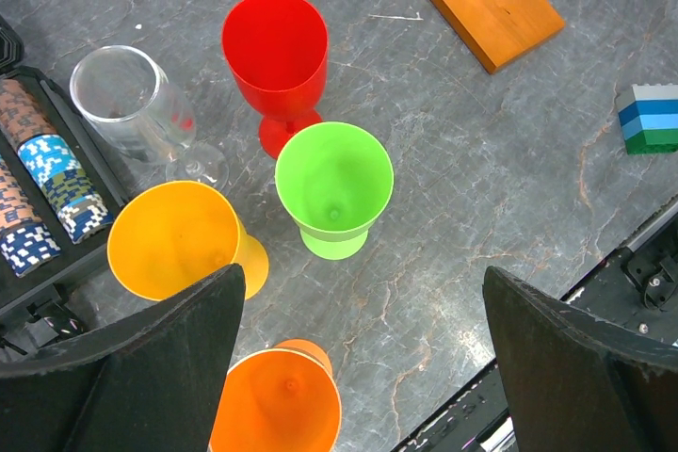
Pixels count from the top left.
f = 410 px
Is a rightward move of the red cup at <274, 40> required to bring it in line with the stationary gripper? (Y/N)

Y

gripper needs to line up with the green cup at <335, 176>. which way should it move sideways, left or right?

left

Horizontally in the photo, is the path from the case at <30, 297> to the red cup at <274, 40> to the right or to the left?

right

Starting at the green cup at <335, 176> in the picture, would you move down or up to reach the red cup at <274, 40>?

up

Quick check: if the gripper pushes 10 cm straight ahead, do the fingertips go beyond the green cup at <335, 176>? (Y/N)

N

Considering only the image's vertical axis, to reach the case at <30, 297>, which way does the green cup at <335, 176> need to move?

down

